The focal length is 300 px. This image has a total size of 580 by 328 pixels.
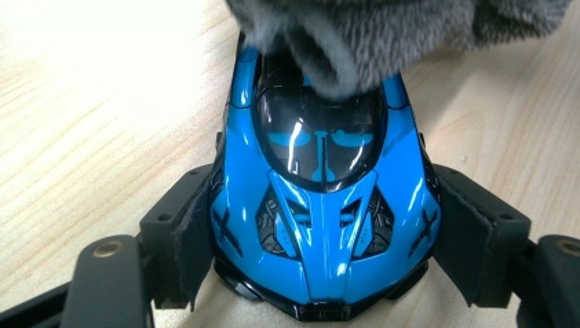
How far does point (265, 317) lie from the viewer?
0.304 ft

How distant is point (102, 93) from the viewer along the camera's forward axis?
5.41 inches

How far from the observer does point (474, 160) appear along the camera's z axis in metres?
0.12

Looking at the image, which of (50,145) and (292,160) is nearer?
(292,160)

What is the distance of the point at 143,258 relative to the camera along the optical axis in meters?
0.06

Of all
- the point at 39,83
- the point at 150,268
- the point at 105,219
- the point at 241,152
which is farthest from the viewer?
the point at 39,83

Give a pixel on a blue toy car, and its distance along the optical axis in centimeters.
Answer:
[323,206], 7.7 centimeters

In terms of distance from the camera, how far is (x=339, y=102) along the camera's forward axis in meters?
0.09

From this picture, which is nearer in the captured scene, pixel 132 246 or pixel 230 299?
pixel 132 246

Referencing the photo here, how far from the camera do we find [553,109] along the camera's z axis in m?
0.13

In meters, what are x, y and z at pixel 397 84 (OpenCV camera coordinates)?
(0.034, -0.025, 0.094)

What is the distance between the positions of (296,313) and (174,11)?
170 millimetres

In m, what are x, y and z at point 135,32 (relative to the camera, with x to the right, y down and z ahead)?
(-0.082, -0.070, 0.159)

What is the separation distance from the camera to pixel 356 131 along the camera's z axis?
0.09 metres

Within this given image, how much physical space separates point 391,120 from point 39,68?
0.17 meters

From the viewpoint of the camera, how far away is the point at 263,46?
0.308ft

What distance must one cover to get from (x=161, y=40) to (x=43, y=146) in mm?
75

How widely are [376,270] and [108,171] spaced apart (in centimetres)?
10.5
